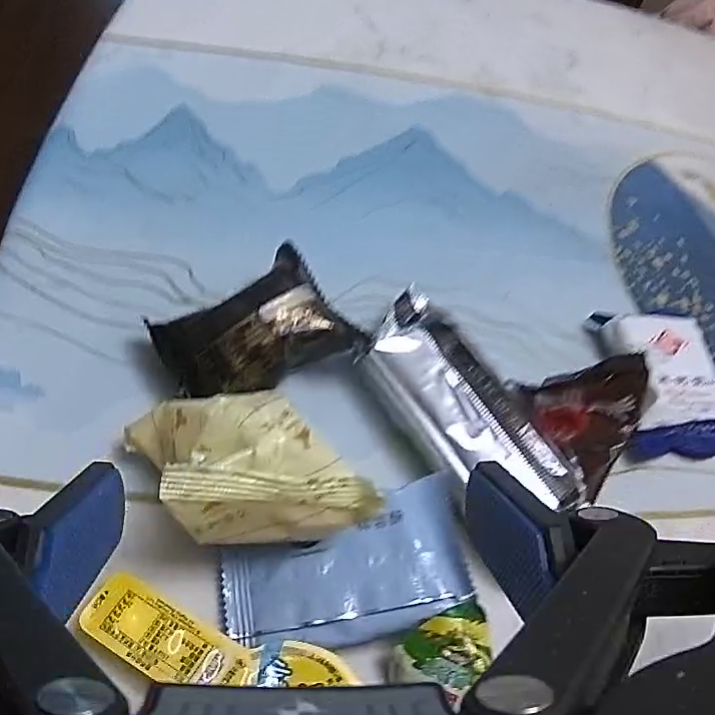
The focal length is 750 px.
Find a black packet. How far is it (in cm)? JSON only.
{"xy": [249, 330], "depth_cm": 28.4}
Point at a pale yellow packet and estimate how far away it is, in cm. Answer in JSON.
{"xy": [249, 466], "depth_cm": 22.0}
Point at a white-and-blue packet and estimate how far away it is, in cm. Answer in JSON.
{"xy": [670, 396], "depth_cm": 31.3}
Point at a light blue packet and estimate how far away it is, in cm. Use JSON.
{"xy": [344, 577], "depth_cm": 24.3}
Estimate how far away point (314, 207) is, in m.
0.375
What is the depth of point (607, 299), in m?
0.370
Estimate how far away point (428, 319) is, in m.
0.316
